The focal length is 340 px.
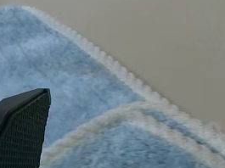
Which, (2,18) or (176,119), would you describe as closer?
(176,119)

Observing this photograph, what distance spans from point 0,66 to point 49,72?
0.04m

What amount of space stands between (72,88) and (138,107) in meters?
0.05

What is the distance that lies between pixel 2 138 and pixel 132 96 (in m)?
0.12

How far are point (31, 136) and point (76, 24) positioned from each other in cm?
18.2

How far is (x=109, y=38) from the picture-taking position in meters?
0.24

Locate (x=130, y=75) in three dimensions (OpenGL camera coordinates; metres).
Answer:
(0.011, 0.005, -0.203)

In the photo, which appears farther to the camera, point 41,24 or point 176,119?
point 41,24

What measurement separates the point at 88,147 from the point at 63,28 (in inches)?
4.83

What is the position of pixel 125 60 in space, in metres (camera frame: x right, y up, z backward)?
(0.009, 0.015, -0.216)

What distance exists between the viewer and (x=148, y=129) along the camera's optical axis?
6.34 inches

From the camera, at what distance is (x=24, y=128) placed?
0.08 m

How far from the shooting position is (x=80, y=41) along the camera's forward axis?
0.782 ft

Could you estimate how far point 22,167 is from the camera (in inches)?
3.16

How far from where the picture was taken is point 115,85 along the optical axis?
19.7 cm

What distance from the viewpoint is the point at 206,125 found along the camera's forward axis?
0.16m

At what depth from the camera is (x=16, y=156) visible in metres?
0.08

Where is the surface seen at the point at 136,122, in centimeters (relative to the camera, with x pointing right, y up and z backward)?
(1.2, -1.9, -16.6)

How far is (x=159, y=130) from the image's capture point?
16.0cm

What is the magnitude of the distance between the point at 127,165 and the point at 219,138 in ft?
0.14
